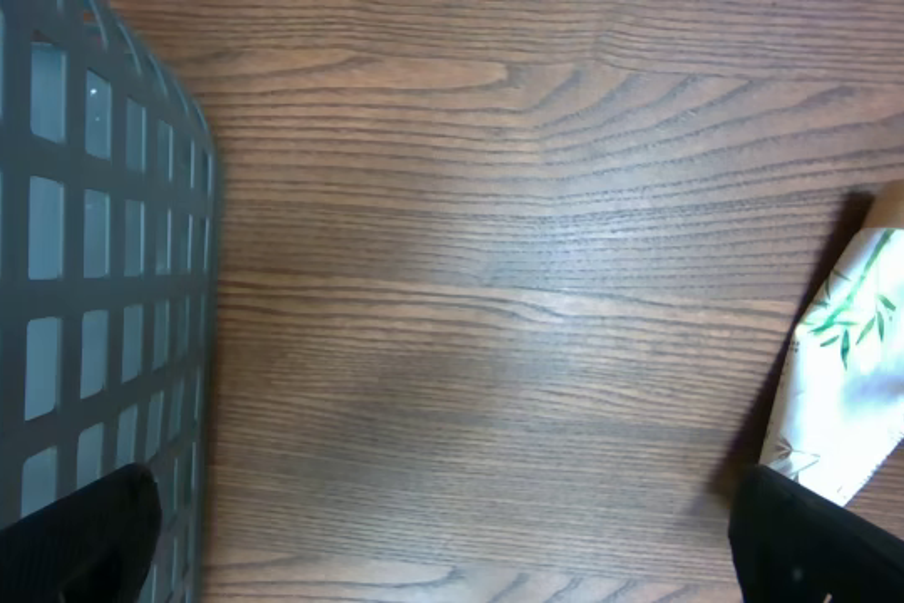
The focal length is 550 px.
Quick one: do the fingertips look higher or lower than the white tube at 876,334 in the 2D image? lower
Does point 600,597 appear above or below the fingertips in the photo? below
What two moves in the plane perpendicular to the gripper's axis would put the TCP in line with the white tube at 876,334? right by 22.0 cm and down by 5.9 cm
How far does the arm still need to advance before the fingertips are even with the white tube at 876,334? 16.3 cm
